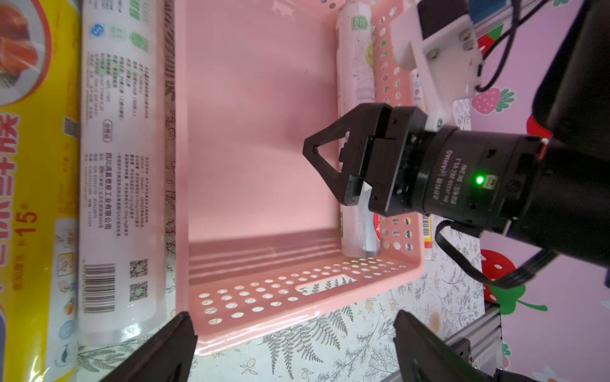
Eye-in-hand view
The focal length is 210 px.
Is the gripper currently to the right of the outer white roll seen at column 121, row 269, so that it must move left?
Yes.
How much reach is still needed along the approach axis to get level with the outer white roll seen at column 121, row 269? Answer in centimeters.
Roughly 3.9cm.
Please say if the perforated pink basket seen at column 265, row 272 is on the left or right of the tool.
Left.
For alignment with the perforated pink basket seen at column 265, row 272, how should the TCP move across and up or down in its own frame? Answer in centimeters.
3.5cm to the left, 8.4cm down.
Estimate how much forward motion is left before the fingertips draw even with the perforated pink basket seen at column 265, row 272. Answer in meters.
Roughly 0.109m.
